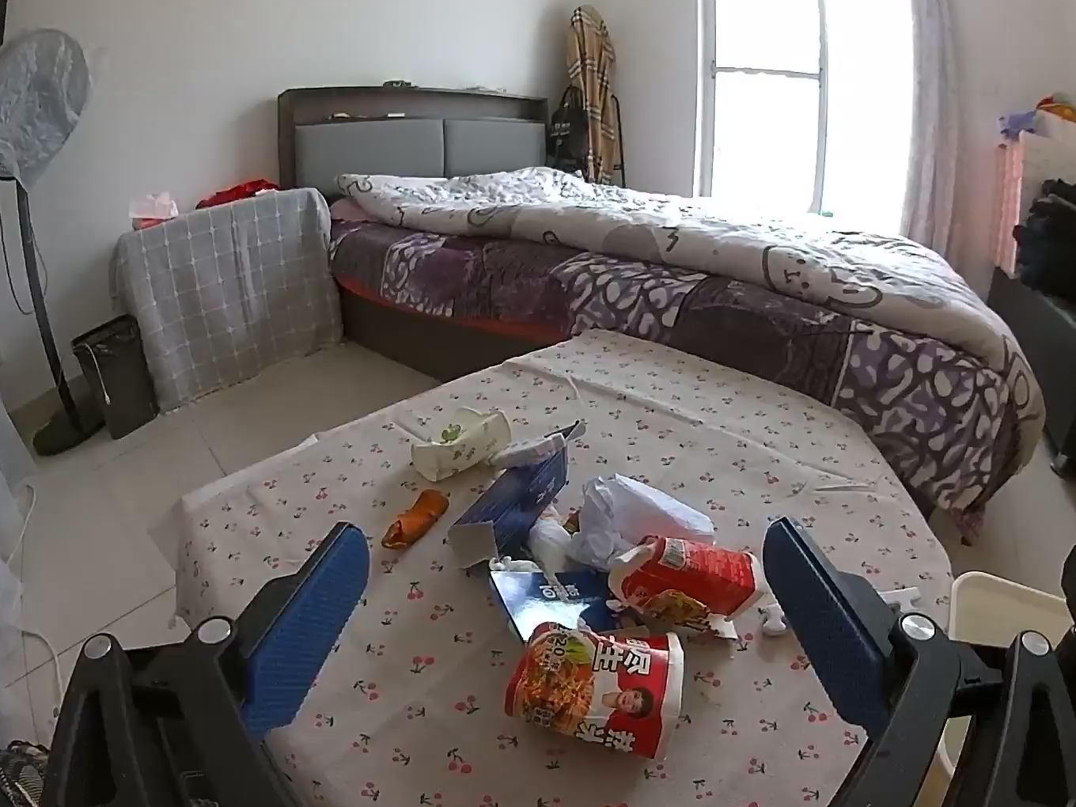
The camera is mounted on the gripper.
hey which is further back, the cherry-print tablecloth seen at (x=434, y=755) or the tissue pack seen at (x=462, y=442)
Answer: The tissue pack
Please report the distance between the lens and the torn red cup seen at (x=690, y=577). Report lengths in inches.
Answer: 11 in
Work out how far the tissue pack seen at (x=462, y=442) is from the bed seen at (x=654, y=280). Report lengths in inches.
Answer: 19 in
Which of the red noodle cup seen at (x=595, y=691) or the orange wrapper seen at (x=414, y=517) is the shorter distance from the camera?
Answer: The red noodle cup
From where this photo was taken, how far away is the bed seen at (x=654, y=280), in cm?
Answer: 80 cm
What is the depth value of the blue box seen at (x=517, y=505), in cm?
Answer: 35 cm
